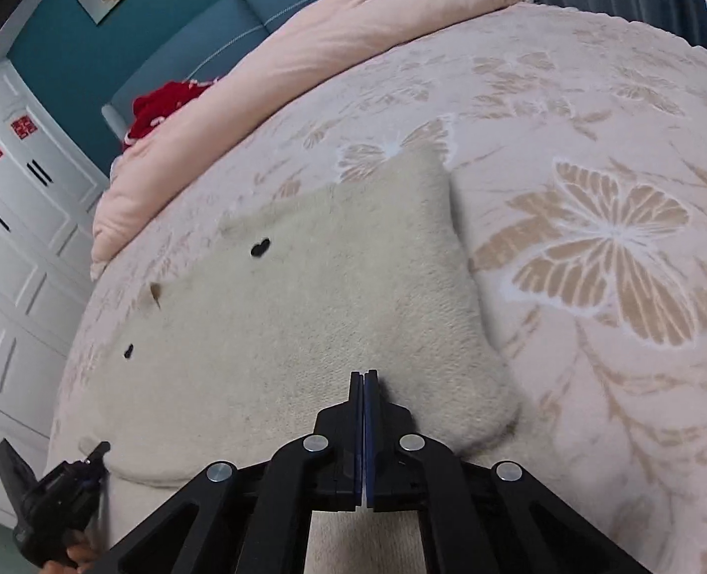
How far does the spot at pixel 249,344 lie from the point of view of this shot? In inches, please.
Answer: Around 7.1 in.
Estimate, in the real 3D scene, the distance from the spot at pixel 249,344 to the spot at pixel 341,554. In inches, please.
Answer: Around 5.1 in.
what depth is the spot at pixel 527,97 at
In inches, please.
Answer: Around 9.0 in.
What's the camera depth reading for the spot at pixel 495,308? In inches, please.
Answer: Around 5.2 in.
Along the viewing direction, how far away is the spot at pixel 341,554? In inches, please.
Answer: Around 3.4 in.
